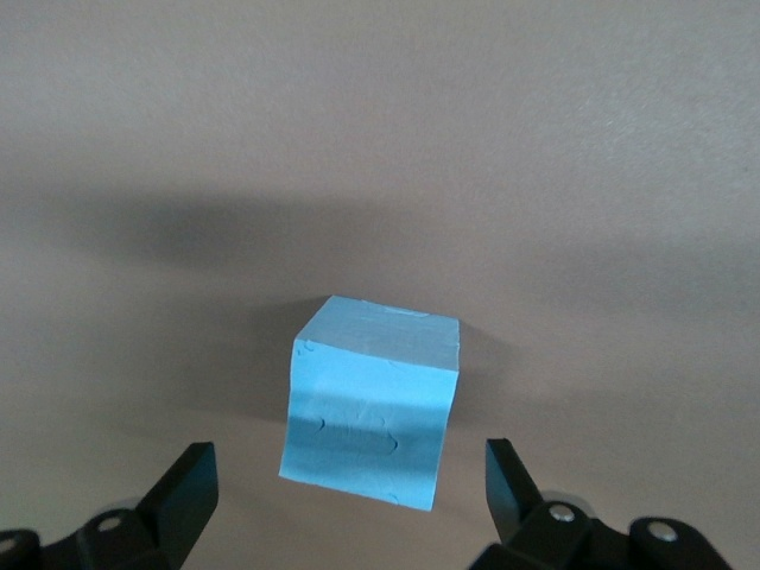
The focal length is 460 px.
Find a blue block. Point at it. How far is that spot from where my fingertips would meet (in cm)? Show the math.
Where the fingertips would meet: at (352, 454), depth ≈ 16.4 cm
Blue block: at (373, 367), depth ≈ 15.1 cm
Forward = object depth − fingertip depth = 15.1 − 16.4 = -1.3 cm
Right of the fingertips ≈ 0.8 cm
Down from the fingertips ≈ -3.3 cm
Straight-line distance = √(forward² + right² + down²) = √((-1.3)² + 0.8² + (-3.3)²) = 3.6 cm
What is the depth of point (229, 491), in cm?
25.2
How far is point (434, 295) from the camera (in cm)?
21.1
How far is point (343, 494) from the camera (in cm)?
24.4
